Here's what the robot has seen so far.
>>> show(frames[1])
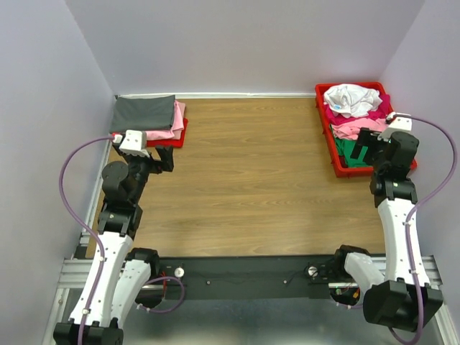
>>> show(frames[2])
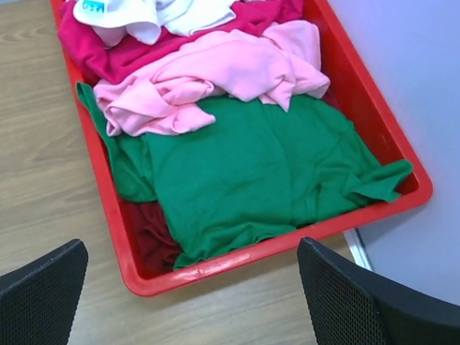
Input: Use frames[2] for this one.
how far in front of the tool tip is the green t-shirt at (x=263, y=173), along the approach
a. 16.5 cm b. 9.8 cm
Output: a.
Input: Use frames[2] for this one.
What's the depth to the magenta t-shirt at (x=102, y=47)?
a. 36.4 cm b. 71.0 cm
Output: a.
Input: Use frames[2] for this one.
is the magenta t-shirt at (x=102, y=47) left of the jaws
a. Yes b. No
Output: a.
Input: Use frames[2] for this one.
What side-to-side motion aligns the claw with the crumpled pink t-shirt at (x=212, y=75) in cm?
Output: 1.4 cm to the right
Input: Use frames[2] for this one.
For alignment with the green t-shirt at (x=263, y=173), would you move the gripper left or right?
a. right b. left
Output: a.
